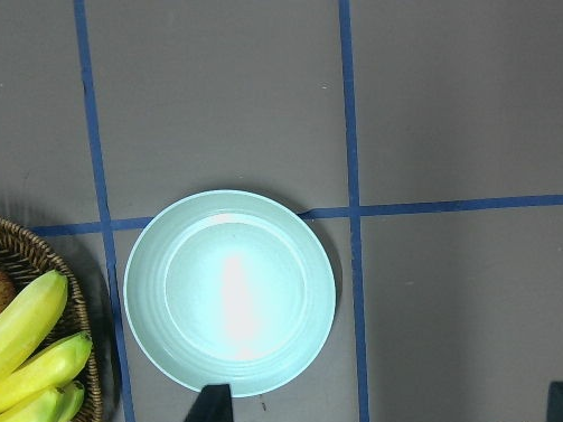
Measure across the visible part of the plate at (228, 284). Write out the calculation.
Physical span ≈ 19.6 cm
Edge pixels: (124, 275), (334, 309)
Span in the image = √((334 - 124)² + (309 - 275)²) = 213 px
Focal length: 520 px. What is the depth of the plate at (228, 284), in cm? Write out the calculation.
Distance from the camera = focal length · physical span / span in the image = 520 · 19.6 / 213 = 47.8 cm
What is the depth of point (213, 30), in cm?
47.2
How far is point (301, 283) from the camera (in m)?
0.505
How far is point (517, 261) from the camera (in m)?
0.513
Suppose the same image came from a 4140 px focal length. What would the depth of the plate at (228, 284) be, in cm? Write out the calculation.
Distance from the camera = focal length · physical span / span in the image = 4140 · 19.6 / 213 = 381.0 cm
